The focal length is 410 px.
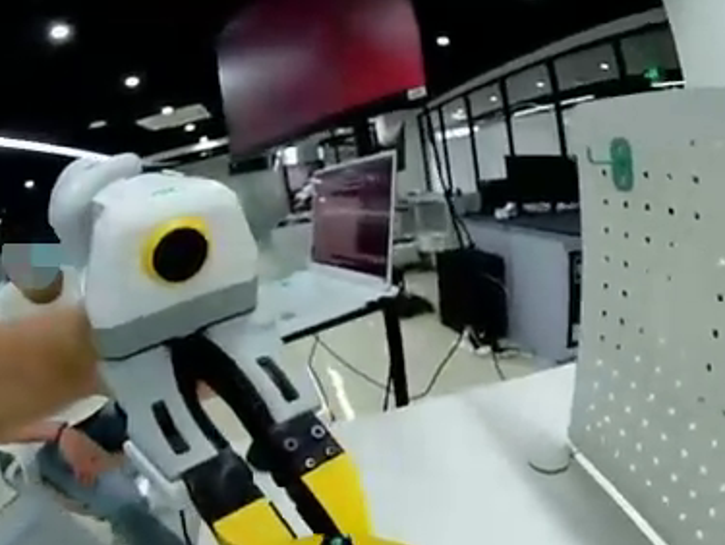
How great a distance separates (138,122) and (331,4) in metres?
5.256

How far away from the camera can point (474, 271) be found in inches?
98.69

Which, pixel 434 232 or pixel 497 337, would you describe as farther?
pixel 434 232

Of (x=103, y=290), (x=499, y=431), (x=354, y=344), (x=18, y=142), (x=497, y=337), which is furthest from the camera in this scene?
(x=18, y=142)

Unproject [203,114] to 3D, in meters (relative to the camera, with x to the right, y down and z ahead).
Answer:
(-2.131, -2.287, 5.124)

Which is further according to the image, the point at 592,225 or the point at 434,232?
the point at 434,232

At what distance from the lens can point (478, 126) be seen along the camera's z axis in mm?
5008

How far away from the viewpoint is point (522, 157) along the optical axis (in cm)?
262.0

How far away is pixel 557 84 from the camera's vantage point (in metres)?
3.754

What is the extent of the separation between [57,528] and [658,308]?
0.497 meters

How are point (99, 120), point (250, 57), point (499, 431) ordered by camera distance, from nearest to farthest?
point (499, 431), point (250, 57), point (99, 120)

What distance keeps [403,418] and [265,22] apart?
775mm

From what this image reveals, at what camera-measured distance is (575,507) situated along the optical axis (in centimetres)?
31.5

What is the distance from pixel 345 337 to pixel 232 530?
9.588 feet

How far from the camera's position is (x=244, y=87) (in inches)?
32.38

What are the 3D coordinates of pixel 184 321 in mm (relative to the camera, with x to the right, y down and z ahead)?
(-73, 19, 156)

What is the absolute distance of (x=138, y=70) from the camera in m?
3.292

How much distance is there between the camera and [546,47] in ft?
11.782

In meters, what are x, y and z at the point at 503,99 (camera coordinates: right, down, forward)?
(1.699, -2.150, 4.446)

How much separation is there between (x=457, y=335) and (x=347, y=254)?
2.083 m

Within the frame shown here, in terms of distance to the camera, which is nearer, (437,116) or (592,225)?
(592,225)

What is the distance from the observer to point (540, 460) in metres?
0.393

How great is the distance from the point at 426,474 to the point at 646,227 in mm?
335
